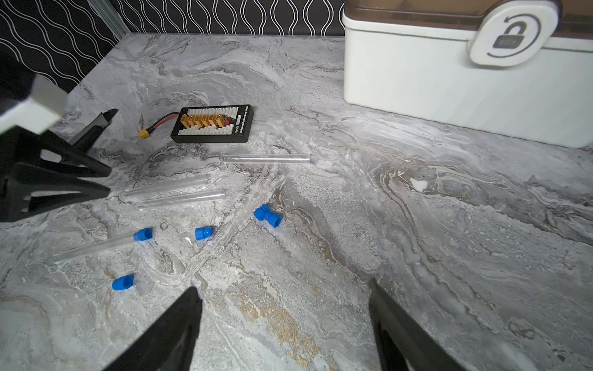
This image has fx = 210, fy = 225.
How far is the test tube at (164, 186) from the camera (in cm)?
37.0
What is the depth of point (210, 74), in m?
0.477
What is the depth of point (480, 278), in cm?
22.5
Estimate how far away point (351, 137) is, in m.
0.335
